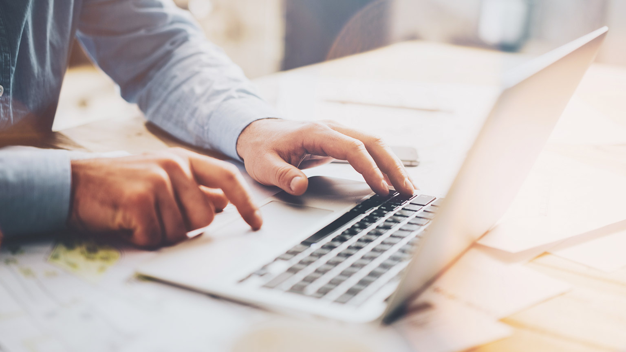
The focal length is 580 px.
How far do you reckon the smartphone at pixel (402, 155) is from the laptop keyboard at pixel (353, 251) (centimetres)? Around 27.6 centimetres
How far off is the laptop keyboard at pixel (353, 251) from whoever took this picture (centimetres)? Around 39.2 centimetres
